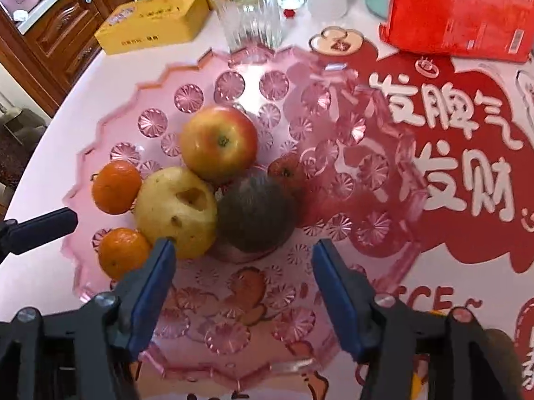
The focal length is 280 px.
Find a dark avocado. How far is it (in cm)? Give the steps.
Position in the image: (256, 212)
Edges: (257, 172), (257, 253)
Size in pixels = 253 - 172 = 81 px
True size ≈ 5.8 cm
Distance = focal length · true size / size in pixels = 280 · 5.8 / 81 = 20.0 cm
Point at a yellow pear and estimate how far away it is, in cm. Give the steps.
Position in the image: (177, 210)
Edges: (139, 190), (215, 231)
Size in pixels = √((215 - 139)² + (231 - 190)²) = 86 px
True size ≈ 6.3 cm
Distance = focal length · true size / size in pixels = 280 · 6.3 / 86 = 20.5 cm
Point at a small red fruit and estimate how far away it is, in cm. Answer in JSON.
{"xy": [281, 171], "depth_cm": 22.8}
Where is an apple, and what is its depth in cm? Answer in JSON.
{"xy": [219, 143], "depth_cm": 22.0}
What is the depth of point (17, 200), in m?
0.317
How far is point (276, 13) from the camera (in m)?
0.358
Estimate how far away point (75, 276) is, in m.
0.171
